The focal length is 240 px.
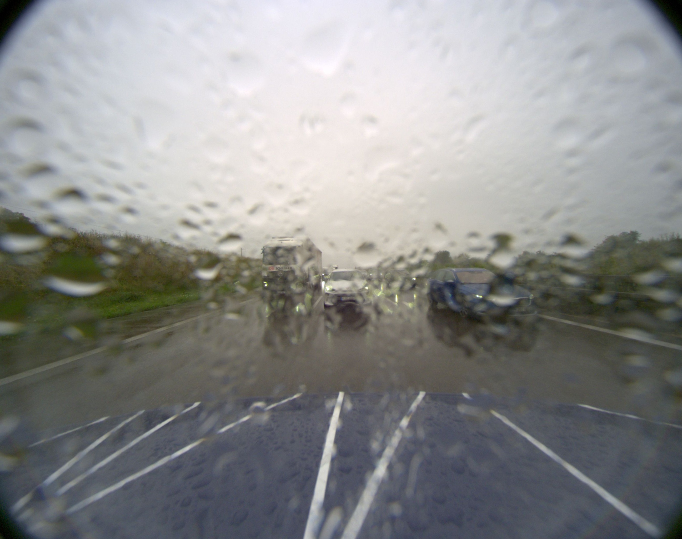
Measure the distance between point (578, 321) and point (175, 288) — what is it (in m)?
22.0

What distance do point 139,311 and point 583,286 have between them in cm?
1774

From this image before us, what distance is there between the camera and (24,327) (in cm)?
732

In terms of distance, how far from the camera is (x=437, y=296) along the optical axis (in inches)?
344

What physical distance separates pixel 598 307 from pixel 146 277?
2276 centimetres

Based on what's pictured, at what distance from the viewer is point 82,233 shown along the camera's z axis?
16230 mm

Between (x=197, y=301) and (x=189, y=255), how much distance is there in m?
13.9

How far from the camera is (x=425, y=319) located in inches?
308

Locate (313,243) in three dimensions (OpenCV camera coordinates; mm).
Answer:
(-2464, -2402, 20278)

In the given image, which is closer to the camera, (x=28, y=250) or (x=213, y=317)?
(x=213, y=317)

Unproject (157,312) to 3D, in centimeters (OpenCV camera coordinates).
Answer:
(-883, 193, 1146)

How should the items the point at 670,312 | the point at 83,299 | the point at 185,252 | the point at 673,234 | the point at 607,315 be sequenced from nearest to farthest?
the point at 670,312 → the point at 607,315 → the point at 83,299 → the point at 185,252 → the point at 673,234

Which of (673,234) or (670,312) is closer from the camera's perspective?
(670,312)

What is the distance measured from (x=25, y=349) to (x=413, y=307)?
39.0ft

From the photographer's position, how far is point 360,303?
29.8 feet

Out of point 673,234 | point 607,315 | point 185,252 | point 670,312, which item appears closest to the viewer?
point 670,312

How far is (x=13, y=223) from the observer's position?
42.5 feet

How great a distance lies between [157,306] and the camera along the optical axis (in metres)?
11.6

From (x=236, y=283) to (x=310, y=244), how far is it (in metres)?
13.4

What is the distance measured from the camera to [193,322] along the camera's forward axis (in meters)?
8.34

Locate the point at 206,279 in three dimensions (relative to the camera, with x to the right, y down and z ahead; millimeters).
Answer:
(-12164, 674, 21421)

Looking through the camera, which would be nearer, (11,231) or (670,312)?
(670,312)

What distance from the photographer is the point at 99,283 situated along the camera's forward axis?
489 inches
